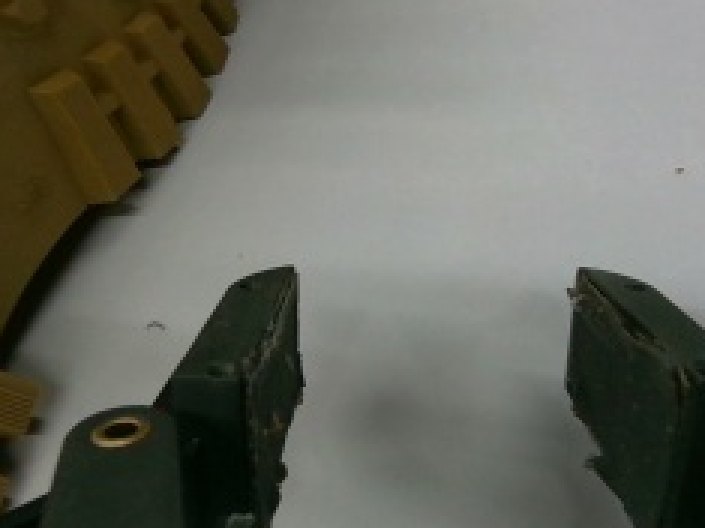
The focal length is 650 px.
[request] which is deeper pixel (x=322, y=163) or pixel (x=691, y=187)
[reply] Pixel (x=322, y=163).
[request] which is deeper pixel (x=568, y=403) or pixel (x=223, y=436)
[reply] Pixel (x=568, y=403).
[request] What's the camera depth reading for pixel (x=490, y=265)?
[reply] Approx. 132 mm.
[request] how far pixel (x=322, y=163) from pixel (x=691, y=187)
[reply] Approx. 82 mm.
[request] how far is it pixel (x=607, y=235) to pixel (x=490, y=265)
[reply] Approx. 24 mm.
